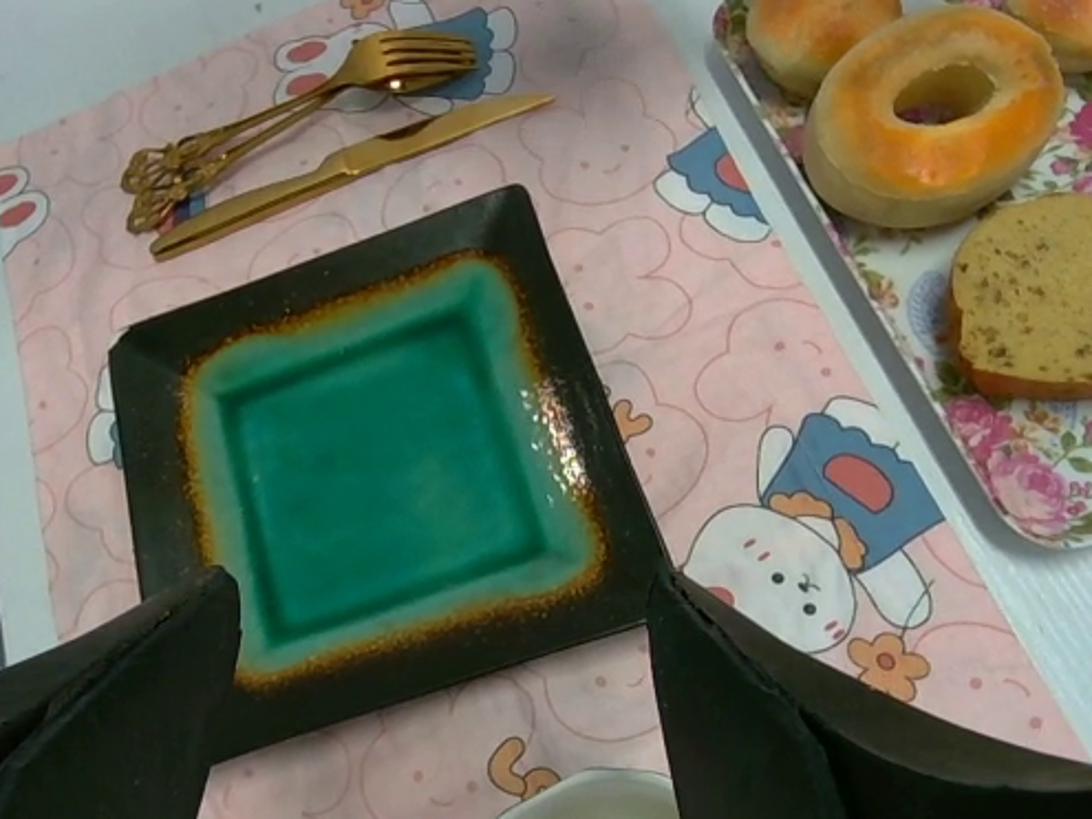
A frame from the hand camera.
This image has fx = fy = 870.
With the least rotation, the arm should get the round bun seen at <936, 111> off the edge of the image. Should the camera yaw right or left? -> Left
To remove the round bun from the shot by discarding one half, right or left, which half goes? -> Right
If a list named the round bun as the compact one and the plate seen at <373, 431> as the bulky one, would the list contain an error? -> No
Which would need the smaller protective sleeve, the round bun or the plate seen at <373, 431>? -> The round bun
